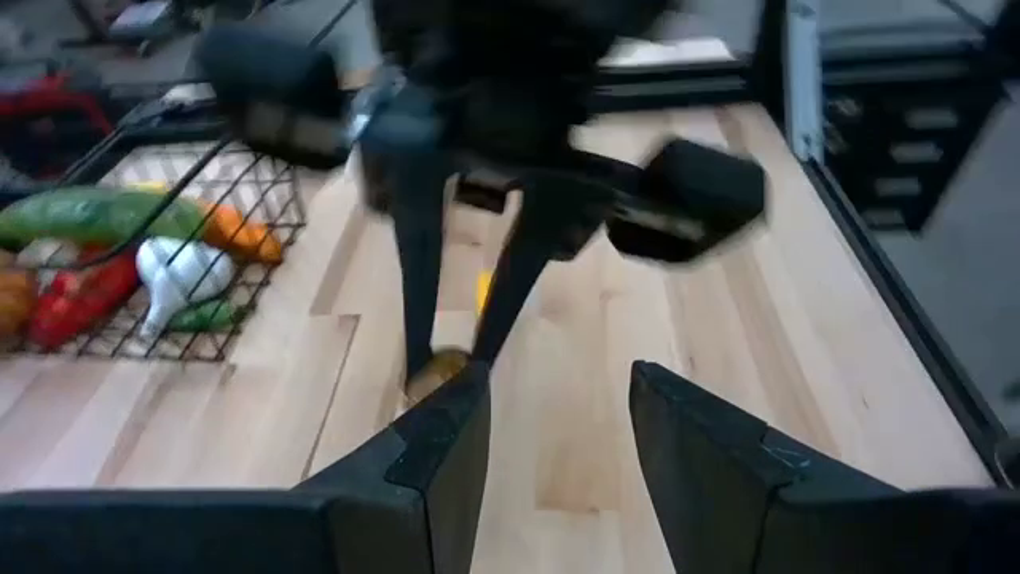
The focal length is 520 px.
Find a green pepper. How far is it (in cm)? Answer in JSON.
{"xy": [214, 316], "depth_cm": 38.0}
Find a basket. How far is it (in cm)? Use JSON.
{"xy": [179, 152], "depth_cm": 58.7}
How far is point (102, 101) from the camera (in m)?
2.25
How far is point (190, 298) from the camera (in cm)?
37.7
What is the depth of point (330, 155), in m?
0.20
